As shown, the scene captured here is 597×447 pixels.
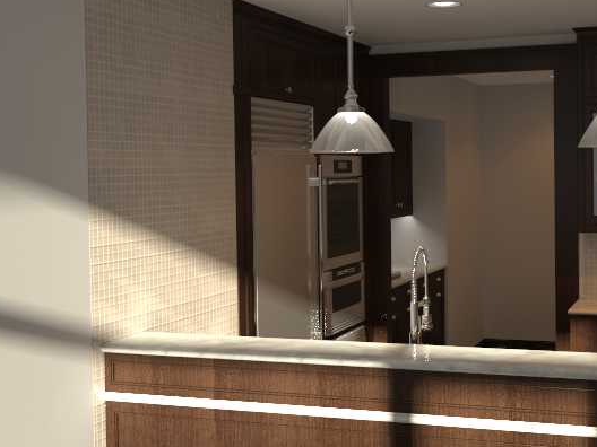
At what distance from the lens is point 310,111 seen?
5.90m

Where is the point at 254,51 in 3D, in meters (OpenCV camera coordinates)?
(-0.22, -0.89, 5.12)

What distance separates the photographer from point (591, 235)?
6.33 meters

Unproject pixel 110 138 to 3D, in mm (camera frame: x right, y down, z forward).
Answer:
(-725, -330, 3872)

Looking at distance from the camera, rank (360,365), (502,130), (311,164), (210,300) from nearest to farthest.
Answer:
(360,365), (210,300), (311,164), (502,130)

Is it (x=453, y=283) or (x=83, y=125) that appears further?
(x=453, y=283)

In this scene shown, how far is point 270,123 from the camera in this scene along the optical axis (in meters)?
5.37

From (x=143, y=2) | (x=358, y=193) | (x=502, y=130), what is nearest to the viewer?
(x=143, y=2)

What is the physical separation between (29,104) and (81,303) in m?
0.77

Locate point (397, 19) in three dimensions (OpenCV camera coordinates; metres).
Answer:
(0.56, -1.15, 5.60)

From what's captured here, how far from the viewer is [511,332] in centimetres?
1010

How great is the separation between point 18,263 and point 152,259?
86cm

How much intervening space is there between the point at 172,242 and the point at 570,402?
73.8 inches

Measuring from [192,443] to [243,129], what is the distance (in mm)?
1790

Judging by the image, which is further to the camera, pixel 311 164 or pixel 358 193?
pixel 358 193

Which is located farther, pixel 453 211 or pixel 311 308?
pixel 453 211

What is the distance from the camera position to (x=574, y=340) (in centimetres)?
581

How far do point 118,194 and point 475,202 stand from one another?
6.38 meters

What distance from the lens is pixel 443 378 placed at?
3.35 m

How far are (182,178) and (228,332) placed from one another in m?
0.86

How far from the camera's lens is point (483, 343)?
32.5 feet

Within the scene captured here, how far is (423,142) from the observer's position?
8.75m

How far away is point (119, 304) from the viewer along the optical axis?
12.9 ft
